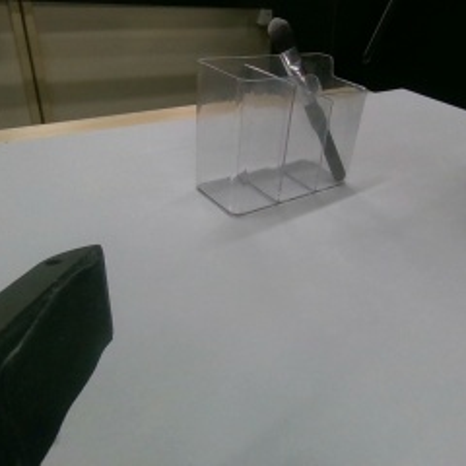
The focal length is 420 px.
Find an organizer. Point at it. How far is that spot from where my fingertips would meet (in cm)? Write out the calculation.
Where the fingertips would meet: pixel (300, 261), depth ~ 11.4 cm
Organizer: pixel (276, 121), depth ~ 28.9 cm
Forward = object depth - fingertip depth = 28.9 - 11.4 = 17.5 cm
Right of the fingertips ~ -0.2 cm
Down from the fingertips ~ -8.4 cm
Total distance = sqrt(forward**2 + right**2 + down**2) = sqrt(17.5**2 + (-0.2)**2 + (-8.4)**2) = 19.4 cm
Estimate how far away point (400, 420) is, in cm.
18.7
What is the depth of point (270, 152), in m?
0.301
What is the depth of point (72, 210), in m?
0.299
